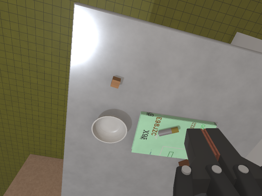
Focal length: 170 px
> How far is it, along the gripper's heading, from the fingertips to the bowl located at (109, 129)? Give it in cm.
Estimated 26.0 cm.
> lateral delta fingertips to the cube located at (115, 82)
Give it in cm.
My estimate is 8.4 cm to the left.
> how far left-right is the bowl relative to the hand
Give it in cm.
My estimate is 10.8 cm to the left.
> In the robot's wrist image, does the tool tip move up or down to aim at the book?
Direction: down.
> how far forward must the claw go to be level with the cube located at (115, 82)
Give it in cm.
Around 24.3 cm forward.
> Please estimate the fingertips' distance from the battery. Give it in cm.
About 31.4 cm.
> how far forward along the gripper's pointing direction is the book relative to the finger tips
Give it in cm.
25.3 cm forward.
